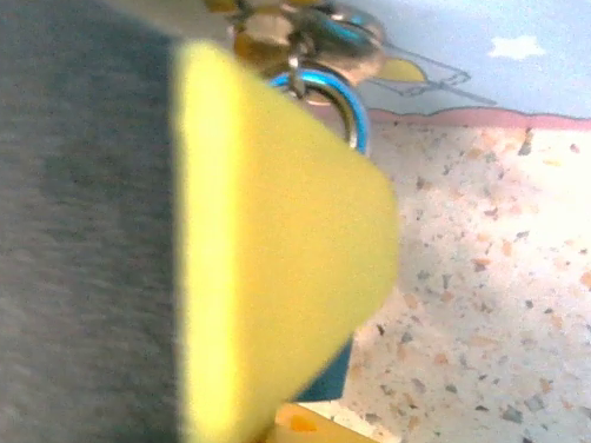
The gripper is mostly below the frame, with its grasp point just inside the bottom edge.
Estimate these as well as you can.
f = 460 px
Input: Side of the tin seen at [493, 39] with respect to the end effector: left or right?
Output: right
